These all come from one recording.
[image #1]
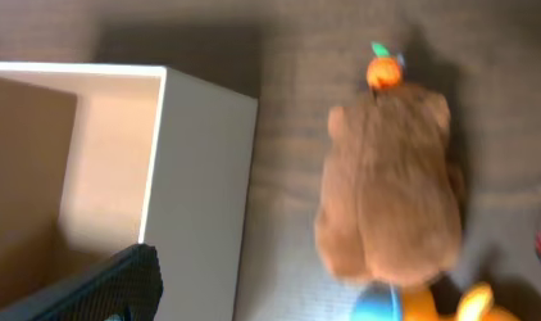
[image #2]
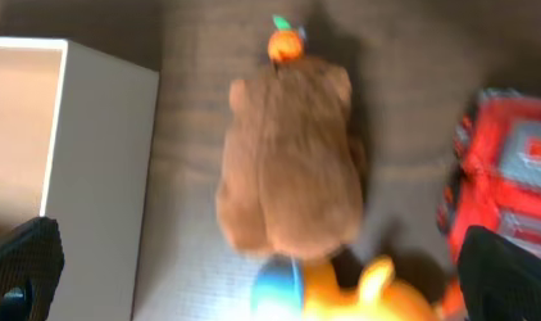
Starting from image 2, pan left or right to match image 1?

Left

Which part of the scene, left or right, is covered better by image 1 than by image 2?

Left

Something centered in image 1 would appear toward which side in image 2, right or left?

Left

